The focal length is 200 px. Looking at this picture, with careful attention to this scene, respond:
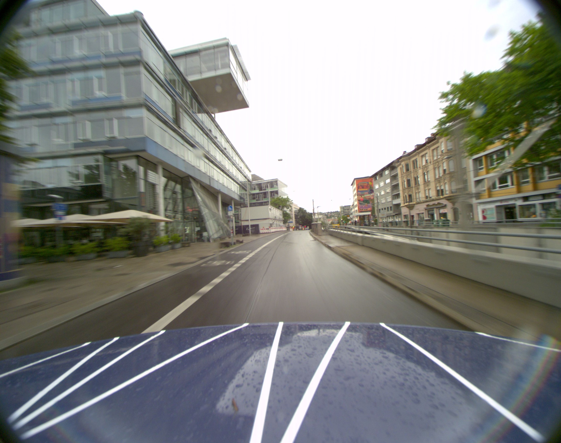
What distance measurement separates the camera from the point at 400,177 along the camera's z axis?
166ft

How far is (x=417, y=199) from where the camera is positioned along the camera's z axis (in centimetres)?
4489

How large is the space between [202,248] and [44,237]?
1482 cm

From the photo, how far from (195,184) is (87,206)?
31.6 ft

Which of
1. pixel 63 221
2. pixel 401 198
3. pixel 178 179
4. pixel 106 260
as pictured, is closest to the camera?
pixel 106 260

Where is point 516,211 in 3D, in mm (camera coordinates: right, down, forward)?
(33115, -1751, 27758)

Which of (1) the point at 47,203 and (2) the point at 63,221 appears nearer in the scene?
(2) the point at 63,221

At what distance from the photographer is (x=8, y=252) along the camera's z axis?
5.57 meters

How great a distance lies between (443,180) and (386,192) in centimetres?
2219

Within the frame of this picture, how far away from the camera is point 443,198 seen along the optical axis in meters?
36.2

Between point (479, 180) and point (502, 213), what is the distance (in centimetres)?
558

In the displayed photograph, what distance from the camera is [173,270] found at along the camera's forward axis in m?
7.83

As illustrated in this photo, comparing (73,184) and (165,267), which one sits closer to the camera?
(165,267)

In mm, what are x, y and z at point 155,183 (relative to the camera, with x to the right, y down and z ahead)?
(-11719, -3743, 18344)

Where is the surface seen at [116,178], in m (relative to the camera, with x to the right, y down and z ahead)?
(-14.10, -3.81, 16.79)

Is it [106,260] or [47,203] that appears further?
[47,203]

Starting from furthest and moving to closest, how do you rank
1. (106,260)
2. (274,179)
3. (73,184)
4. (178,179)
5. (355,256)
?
(274,179) → (178,179) → (73,184) → (106,260) → (355,256)

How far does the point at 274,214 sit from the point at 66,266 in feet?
117

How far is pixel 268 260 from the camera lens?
909cm

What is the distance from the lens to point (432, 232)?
17441 mm

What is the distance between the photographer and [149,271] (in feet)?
26.0

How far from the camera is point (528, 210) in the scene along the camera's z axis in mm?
24287

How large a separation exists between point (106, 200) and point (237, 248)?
11.8 m
